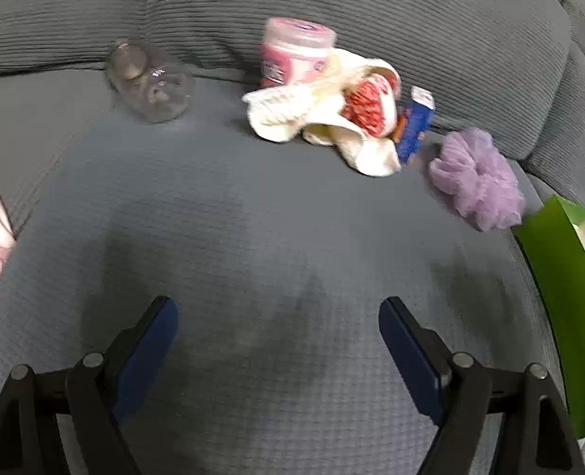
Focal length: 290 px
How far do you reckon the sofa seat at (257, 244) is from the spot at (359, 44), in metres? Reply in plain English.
~0.260 m
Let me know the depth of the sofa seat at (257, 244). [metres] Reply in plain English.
Estimated at 0.185 m.
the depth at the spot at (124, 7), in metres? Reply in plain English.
0.226 m from the camera.
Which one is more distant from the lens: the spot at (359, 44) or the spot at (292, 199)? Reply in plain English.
Looks like the spot at (359, 44).
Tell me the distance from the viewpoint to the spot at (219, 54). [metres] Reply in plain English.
It's about 0.296 m away.
